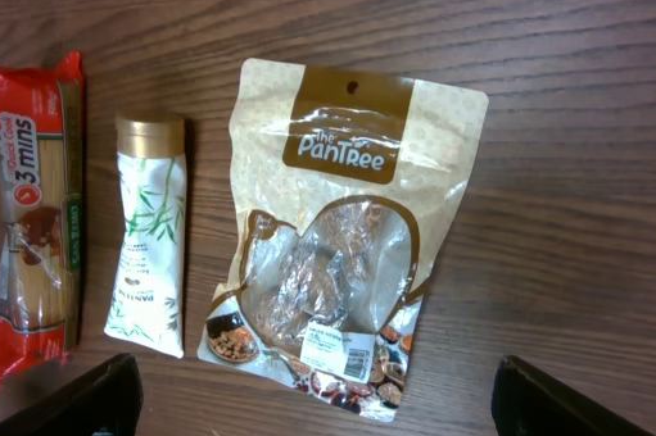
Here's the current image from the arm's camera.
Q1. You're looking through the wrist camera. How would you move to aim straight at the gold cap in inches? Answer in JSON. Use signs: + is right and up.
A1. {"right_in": -4.5, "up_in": 0.5}

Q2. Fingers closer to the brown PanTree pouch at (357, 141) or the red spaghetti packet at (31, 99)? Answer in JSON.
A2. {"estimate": "brown PanTree pouch"}

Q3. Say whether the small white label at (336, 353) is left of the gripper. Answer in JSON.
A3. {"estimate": false}

